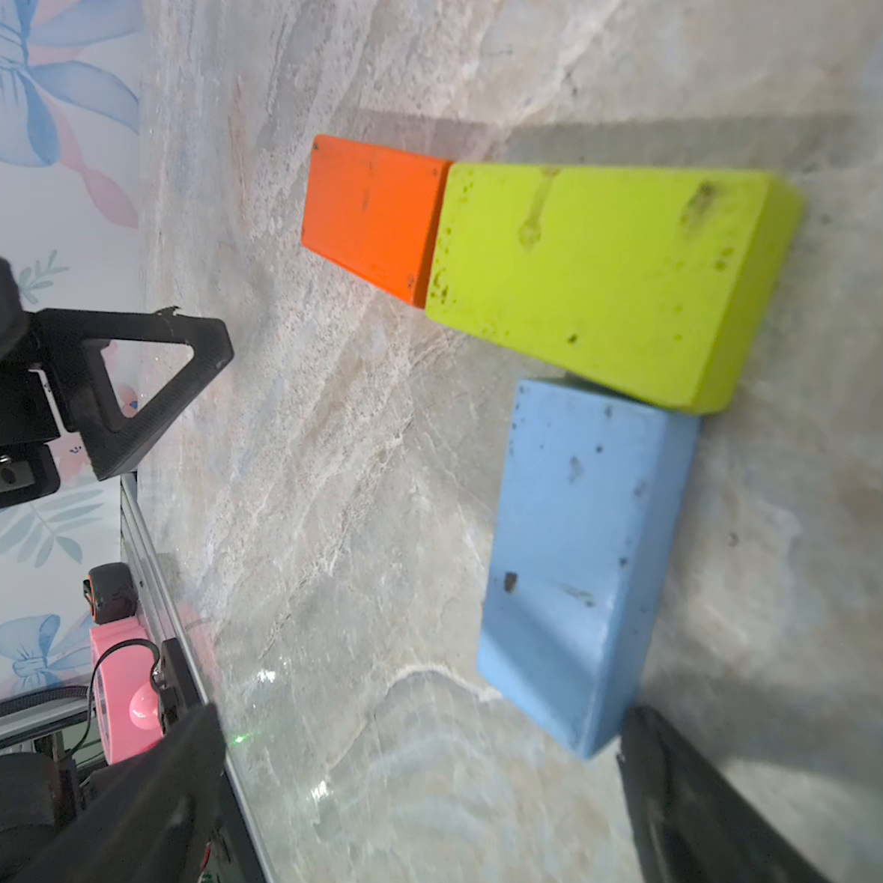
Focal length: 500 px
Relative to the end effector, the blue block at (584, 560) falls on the right.
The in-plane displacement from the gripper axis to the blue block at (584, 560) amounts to 1.0 inches right and 1.3 inches up.
